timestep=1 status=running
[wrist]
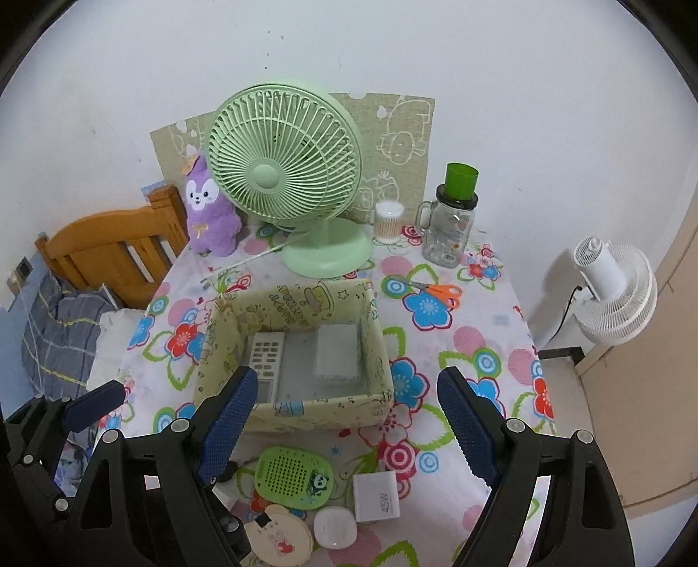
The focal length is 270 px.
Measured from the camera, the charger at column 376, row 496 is 22.1 centimetres away.
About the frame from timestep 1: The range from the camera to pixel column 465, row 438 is 8.2 centimetres.
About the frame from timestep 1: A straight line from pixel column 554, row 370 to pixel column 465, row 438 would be 142.8 centimetres long.
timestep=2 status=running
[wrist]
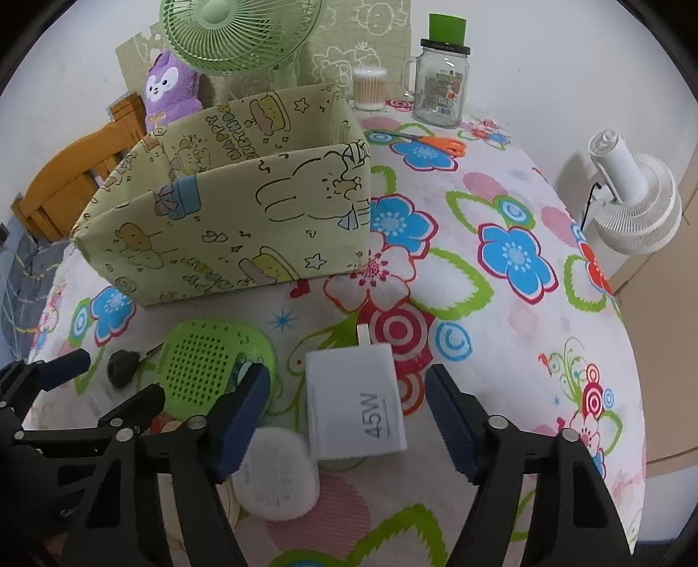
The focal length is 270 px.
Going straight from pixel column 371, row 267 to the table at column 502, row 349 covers 10.8 centimetres.
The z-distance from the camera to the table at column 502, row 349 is 15.3 centimetres.
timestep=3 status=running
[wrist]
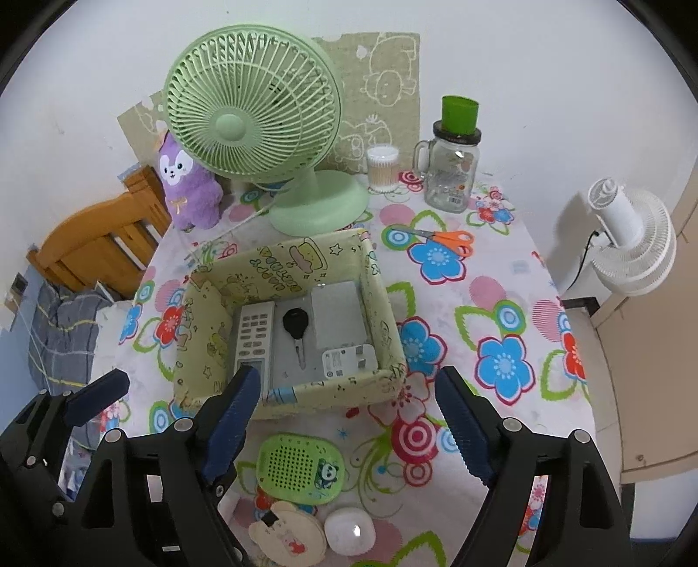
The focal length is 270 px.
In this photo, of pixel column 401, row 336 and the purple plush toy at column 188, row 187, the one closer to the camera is pixel column 401, row 336.
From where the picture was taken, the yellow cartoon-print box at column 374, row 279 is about 23.1 centimetres away.
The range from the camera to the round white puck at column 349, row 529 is 17.9 centimetres.
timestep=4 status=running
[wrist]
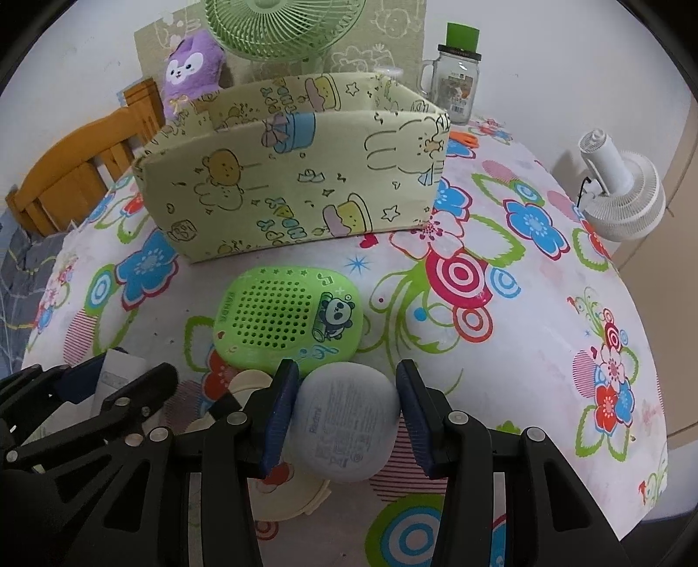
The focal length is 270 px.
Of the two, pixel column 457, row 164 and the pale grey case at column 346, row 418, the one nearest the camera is the pale grey case at column 346, row 418.
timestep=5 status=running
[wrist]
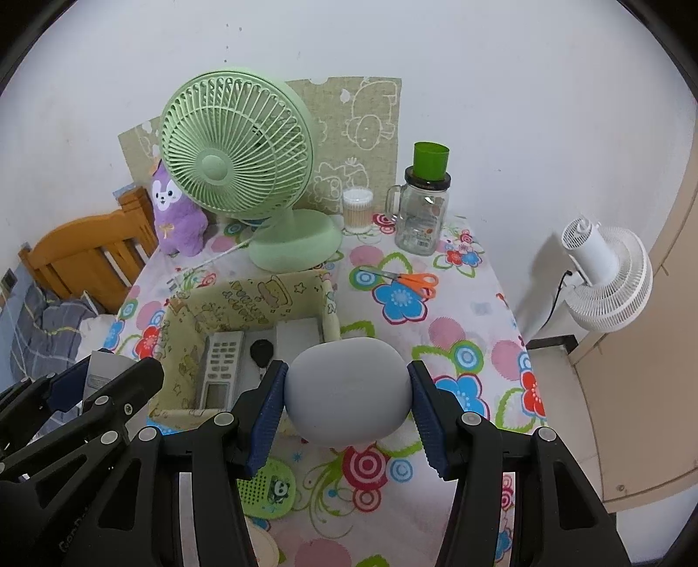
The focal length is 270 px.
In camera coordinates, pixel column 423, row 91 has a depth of 35.1 centimetres.
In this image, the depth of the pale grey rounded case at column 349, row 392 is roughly 10.2 centimetres.
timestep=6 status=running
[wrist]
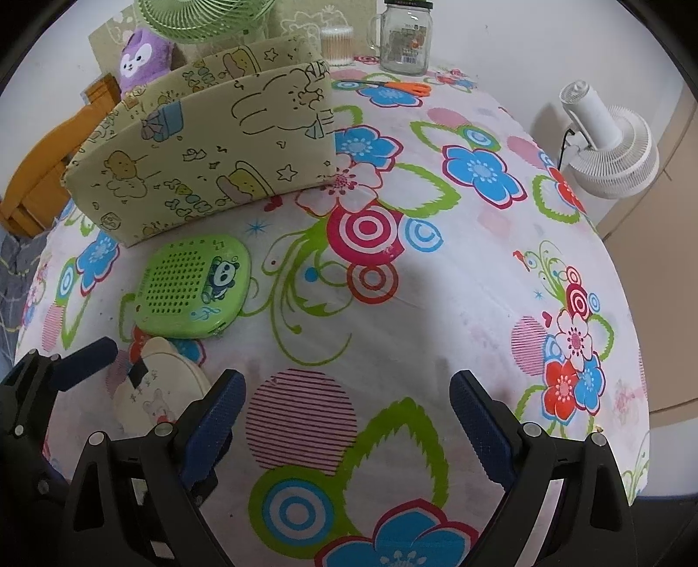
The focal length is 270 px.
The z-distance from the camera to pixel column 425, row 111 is 24.3 centimetres.
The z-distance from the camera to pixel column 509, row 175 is 19.6 centimetres.
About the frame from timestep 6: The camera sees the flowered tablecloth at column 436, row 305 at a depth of 14.6 centimetres.
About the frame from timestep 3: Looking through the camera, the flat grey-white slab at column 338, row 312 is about 28.3 centimetres away.
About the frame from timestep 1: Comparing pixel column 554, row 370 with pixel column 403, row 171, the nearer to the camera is pixel column 403, row 171.
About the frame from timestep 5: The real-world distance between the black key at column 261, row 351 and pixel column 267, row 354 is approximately 0.9 centimetres.
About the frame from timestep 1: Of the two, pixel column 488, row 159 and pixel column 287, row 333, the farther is pixel column 488, row 159.
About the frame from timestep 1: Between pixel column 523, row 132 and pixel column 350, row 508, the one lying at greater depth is pixel column 523, row 132.
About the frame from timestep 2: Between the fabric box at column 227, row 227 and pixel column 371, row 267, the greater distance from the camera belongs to pixel column 371, row 267.
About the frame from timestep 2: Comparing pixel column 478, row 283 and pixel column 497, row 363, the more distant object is pixel column 478, row 283.
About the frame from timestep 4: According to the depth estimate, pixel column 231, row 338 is 14.6 centimetres from the camera.
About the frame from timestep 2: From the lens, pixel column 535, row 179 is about 25.9 centimetres away.
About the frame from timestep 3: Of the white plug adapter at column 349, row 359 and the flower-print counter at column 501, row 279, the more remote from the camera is the flower-print counter.
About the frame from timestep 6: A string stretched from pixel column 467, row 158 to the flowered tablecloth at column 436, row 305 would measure 15.7 centimetres.
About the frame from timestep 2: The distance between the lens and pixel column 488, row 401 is 13.7 centimetres.
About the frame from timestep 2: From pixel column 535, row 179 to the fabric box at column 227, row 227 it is 35.4 centimetres.
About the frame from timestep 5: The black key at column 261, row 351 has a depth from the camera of 32.9 centimetres.
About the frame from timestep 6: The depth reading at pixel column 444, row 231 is 16.8 centimetres.
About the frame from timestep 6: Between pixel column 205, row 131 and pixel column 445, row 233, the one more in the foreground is pixel column 205, row 131.
